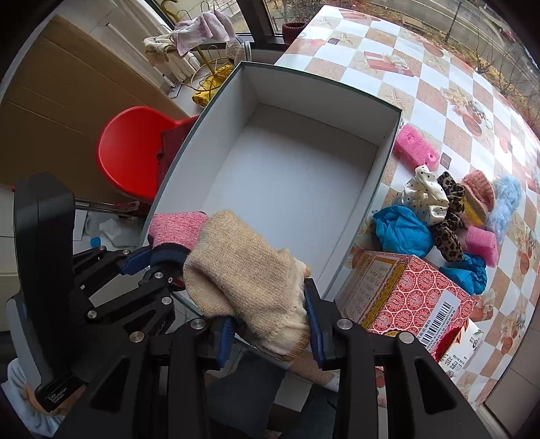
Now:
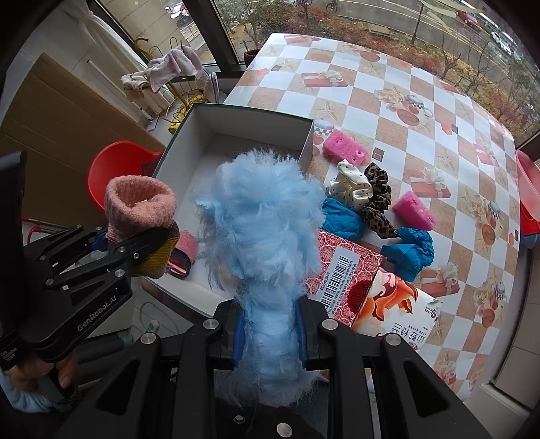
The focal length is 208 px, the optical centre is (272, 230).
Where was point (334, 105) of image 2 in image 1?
[402, 95]
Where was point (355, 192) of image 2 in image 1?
[432, 208]
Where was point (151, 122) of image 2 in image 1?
[173, 89]
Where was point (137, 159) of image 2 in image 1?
[157, 127]
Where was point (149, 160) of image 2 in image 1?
[170, 129]
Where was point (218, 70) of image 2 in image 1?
[252, 40]
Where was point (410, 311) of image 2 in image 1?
[458, 341]
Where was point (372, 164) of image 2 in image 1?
[446, 174]
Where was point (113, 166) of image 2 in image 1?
[128, 133]
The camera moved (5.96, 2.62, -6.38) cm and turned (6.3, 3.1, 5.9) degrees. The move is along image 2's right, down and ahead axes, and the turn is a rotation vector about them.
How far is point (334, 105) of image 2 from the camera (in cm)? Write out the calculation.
Match in image 1: (402, 95)
Lens distortion: too large to triangulate
Depth ≈ 34.6 cm
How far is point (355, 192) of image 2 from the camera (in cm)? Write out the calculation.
Match in image 1: (432, 208)
Lens distortion: too large to triangulate
Depth ≈ 26.1 cm
